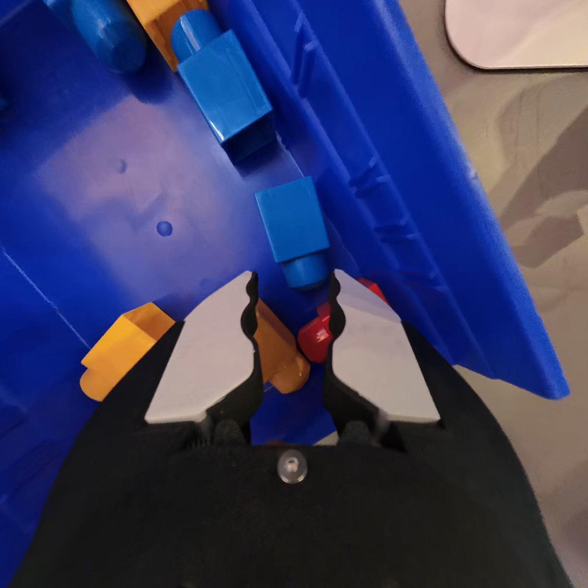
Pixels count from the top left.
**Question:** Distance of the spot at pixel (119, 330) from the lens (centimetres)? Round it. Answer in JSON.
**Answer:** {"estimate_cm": 14}

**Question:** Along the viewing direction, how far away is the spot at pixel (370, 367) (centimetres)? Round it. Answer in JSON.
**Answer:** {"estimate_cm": 7}

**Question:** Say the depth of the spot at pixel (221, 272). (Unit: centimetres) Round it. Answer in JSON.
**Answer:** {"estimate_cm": 16}

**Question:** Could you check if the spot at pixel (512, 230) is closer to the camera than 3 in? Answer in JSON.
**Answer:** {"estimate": false}

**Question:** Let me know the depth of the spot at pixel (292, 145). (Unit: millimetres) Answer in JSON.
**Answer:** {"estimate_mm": 141}

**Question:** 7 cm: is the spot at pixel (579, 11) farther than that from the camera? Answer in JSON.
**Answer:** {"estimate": true}

